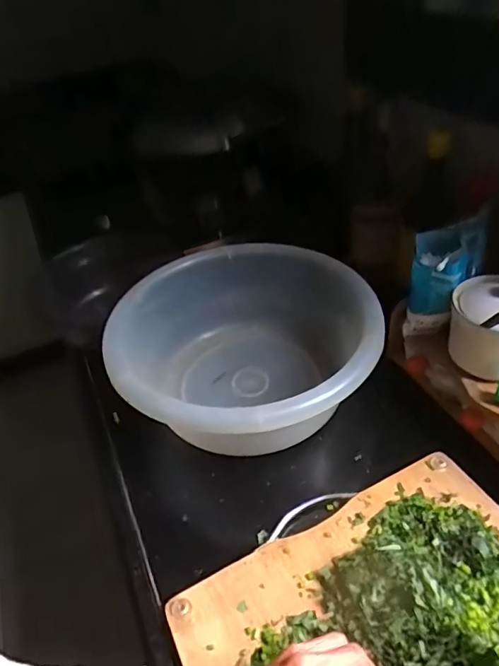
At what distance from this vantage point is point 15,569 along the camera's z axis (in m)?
1.82

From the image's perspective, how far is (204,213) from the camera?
44.02 inches

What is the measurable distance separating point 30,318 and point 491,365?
1428 millimetres

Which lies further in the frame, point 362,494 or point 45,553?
point 45,553

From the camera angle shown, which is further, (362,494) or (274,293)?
(274,293)

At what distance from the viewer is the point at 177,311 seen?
2.285 ft

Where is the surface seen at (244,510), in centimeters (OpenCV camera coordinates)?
(-0.6, 19.6, 53.7)

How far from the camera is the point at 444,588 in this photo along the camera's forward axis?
1.296 feet

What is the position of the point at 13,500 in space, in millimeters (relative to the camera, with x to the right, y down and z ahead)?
(-891, 632, 1835)

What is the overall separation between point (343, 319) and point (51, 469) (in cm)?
152.0

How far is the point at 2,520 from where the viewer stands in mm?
1833

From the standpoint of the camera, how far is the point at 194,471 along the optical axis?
0.57m

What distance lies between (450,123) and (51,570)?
1.93 metres

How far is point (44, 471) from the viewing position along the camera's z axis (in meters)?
1.82

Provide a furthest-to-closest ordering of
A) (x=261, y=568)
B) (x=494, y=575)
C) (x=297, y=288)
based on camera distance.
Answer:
(x=297, y=288)
(x=261, y=568)
(x=494, y=575)

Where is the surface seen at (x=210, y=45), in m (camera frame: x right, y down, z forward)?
(-0.050, -0.367, 0.620)

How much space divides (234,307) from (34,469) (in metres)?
1.44

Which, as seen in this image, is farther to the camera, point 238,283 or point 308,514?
point 238,283

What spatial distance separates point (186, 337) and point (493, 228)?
1.383 feet

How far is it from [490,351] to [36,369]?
62.12 inches

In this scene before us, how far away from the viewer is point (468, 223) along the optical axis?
0.56 meters

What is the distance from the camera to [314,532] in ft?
1.57

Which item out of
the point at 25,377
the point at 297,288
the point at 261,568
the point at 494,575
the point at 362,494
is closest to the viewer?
the point at 494,575
